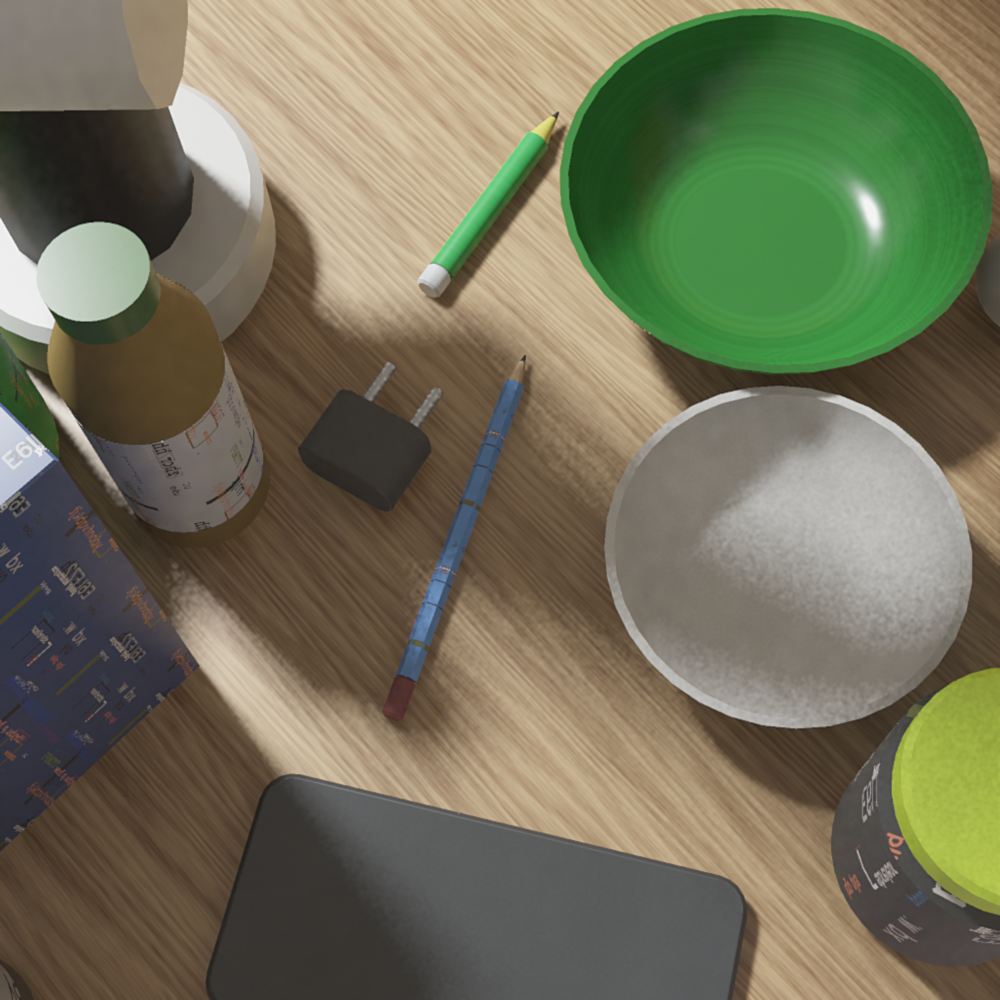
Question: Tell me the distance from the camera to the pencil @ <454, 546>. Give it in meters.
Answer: 0.534 m or so.

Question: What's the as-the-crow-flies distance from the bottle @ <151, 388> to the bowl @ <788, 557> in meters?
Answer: They're about 0.217 m apart.

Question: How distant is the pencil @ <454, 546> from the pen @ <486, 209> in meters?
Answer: About 0.130 m, straight-line.

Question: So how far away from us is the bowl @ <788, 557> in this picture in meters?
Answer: I'd estimate 0.532 m.

